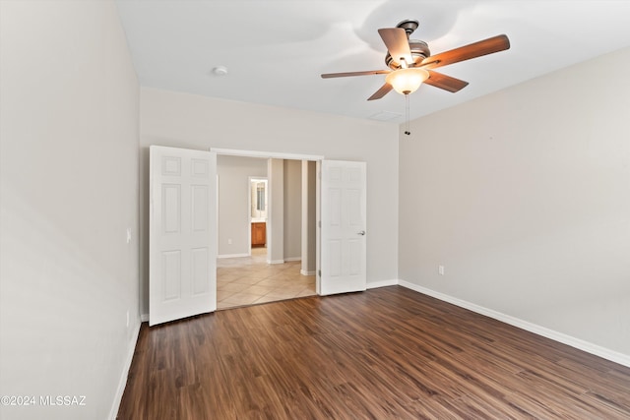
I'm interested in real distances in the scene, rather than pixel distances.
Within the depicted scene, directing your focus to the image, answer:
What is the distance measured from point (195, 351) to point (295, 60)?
9.63ft

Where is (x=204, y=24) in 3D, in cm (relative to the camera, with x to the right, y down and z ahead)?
(-87, -146, 242)

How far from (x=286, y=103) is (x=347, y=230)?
6.83 feet

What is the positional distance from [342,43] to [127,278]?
2.74 metres

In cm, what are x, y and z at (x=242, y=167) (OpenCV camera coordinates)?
(-190, -111, 814)

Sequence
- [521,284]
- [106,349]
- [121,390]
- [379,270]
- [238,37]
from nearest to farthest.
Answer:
[106,349] → [121,390] → [238,37] → [521,284] → [379,270]

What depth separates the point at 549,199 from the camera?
10.7 ft

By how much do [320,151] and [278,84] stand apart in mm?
1379

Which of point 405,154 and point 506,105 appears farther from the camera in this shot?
point 405,154

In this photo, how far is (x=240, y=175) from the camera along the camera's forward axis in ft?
26.7

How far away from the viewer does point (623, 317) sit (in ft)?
8.94

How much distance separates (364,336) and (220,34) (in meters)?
3.14

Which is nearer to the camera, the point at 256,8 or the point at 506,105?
the point at 256,8

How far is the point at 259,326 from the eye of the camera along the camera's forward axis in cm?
350

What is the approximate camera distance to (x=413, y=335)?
10.7 feet

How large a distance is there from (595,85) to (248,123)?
150 inches

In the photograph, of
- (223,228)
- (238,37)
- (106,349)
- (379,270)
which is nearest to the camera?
(106,349)

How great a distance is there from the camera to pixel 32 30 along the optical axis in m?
0.90

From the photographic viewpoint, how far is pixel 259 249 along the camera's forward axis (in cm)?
942

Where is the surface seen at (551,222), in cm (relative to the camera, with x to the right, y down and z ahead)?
(249, 13, 325)

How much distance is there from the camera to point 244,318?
374 centimetres

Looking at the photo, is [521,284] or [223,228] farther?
[223,228]

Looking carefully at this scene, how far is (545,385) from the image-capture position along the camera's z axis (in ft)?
7.82
